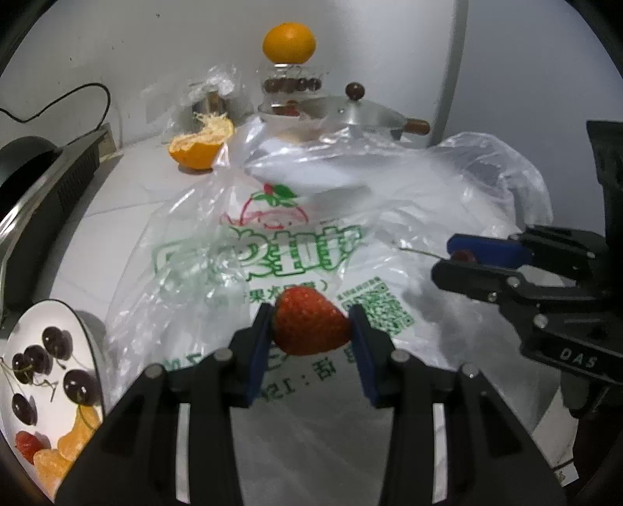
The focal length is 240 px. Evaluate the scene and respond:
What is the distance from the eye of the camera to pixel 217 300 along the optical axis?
15.7 cm

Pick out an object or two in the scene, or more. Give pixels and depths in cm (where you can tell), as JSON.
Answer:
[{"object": "white plate", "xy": [81, 329]}, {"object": "printed plastic bag", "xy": [273, 249], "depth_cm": 19.8}, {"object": "red strawberry", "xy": [310, 325], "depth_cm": 9.8}]

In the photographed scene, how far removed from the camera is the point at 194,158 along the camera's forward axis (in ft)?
0.845

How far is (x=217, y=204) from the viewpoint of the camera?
0.465ft

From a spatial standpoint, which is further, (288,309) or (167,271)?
(167,271)

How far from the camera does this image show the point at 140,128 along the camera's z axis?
1.280ft

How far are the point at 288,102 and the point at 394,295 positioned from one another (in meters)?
0.384

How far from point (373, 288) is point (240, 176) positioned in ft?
0.416

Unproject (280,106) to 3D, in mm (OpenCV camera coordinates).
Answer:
(-53, -270, 383)

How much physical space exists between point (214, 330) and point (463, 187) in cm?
20.5

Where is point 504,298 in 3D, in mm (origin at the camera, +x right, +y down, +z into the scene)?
(93, 23, 85)

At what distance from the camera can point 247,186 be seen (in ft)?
0.478

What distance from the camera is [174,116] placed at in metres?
0.360

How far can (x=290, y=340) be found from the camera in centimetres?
9.7

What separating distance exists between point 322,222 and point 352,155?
0.073 meters

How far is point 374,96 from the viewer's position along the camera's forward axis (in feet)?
1.834

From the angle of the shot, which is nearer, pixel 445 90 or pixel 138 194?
pixel 138 194
